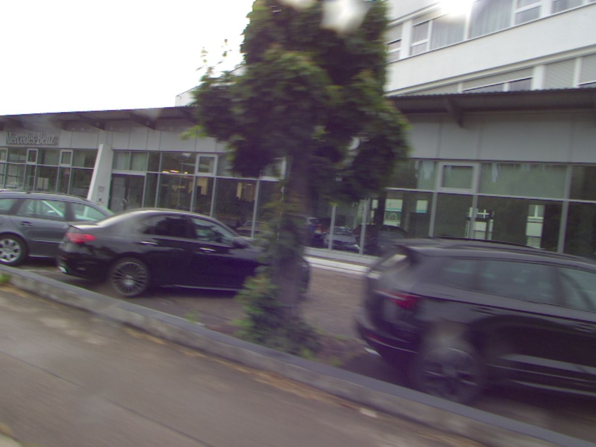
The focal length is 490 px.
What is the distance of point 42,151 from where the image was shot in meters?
28.4

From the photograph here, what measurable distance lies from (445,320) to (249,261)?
4635mm

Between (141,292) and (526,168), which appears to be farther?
(526,168)

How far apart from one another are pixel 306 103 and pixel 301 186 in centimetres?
137

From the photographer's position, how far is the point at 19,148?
1158 inches

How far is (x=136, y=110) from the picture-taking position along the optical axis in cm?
2077

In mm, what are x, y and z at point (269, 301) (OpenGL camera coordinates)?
(-368, -963, -6298)

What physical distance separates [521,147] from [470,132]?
4.96ft

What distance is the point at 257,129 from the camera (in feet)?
19.5

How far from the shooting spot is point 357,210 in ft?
21.9

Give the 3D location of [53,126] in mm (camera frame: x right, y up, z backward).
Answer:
(-13133, 5005, -25857)

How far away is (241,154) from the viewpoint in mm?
6778

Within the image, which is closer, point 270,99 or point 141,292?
point 270,99

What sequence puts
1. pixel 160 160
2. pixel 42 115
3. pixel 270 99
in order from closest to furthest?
pixel 270 99 < pixel 160 160 < pixel 42 115

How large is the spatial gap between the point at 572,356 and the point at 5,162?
33.4 meters

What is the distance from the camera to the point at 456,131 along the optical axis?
15.1 metres

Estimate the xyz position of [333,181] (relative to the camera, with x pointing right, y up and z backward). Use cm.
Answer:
(45, 51, -626)

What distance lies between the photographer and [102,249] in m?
7.76

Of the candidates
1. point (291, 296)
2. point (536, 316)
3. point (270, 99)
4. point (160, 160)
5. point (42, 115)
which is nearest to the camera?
point (536, 316)

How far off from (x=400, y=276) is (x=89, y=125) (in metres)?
22.4

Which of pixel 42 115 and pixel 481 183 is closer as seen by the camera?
pixel 481 183

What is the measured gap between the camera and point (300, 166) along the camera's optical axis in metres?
6.39

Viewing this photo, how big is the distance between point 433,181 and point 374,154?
10.1 m
